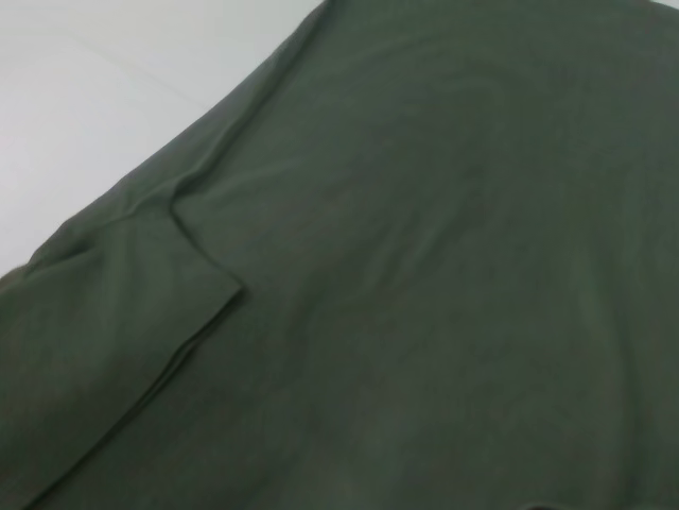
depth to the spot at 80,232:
43 cm
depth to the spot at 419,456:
32 cm
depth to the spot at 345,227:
42 cm
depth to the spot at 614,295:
37 cm
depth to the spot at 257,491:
32 cm
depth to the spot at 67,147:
51 cm
